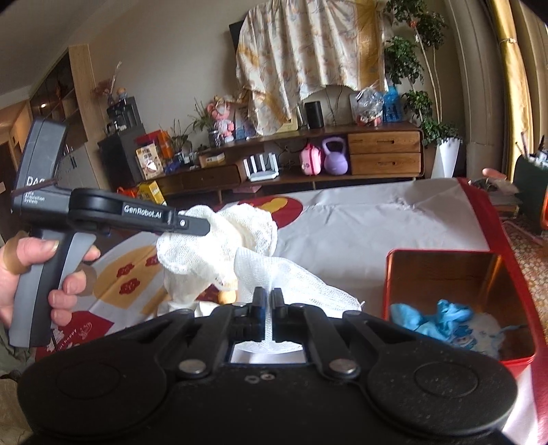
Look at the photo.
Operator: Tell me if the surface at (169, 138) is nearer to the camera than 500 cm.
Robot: Yes.
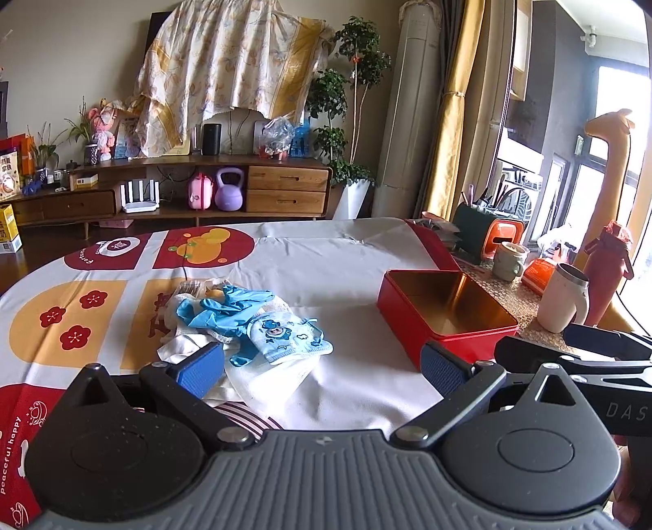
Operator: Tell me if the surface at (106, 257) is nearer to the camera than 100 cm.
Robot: Yes.
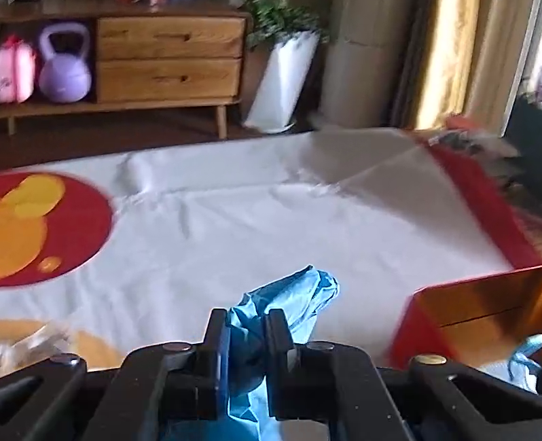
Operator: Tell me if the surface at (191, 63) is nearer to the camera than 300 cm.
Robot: Yes.
